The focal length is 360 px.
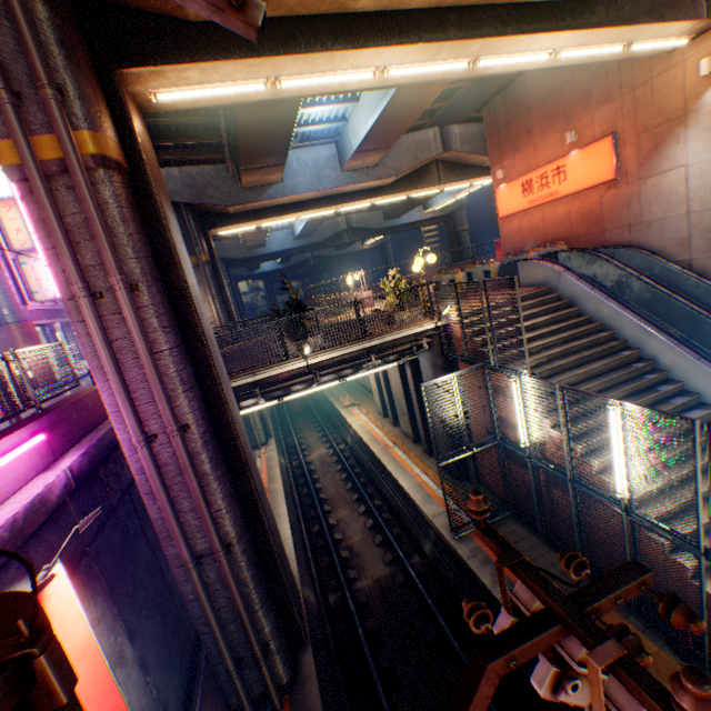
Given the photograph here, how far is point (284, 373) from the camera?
1088 cm

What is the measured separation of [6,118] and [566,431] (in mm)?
11077

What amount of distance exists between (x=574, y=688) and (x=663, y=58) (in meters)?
16.9

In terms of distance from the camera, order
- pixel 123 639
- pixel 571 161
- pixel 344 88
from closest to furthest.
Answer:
pixel 123 639 → pixel 344 88 → pixel 571 161

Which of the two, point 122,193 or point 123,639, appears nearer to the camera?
point 122,193

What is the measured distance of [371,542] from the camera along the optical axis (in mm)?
13031

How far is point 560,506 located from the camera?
914cm

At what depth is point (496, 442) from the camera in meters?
10.6

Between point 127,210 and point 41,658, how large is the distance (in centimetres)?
633

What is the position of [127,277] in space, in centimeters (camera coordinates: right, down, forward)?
(-361, -124, 562)

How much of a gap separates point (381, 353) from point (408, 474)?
575 cm

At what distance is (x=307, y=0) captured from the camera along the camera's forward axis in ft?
21.0

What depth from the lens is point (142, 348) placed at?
5730mm

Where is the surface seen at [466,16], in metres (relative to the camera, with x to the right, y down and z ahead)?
(2.37, -7.28, 7.63)

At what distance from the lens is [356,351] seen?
11.4 m

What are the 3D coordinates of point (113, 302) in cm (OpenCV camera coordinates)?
(-398, -87, 585)

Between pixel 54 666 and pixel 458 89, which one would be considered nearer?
pixel 54 666

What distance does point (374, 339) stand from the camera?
1135 cm

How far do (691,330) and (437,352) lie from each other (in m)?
7.35

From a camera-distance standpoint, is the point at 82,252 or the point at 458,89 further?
the point at 458,89

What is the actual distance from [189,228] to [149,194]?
1301 centimetres

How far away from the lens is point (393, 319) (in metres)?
11.8

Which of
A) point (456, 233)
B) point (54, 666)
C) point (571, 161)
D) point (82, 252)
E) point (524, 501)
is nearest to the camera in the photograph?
point (54, 666)
